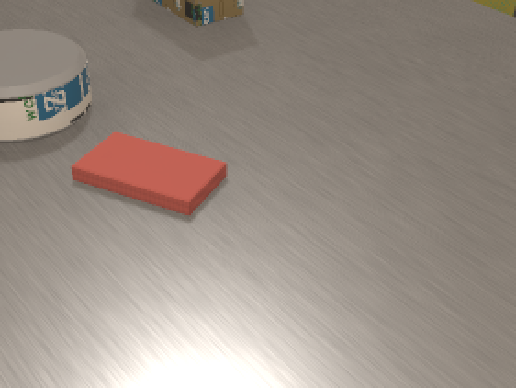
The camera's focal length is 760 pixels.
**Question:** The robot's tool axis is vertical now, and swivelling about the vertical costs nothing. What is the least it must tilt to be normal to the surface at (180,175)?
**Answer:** 0°.

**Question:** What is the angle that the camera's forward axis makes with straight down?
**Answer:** 55°.

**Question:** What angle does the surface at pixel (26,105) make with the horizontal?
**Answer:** 89°.

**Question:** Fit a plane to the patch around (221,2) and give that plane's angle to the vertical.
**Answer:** 0°.

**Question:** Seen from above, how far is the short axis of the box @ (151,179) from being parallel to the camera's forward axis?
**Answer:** 26°.

